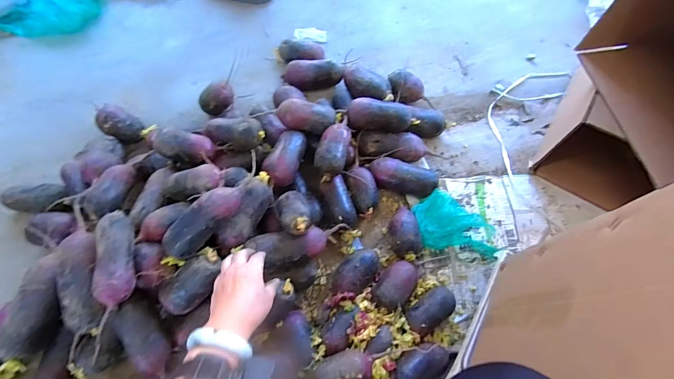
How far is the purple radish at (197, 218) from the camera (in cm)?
57.3
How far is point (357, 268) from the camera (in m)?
0.622
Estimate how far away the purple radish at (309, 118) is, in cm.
72.5
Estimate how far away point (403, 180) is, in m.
0.706
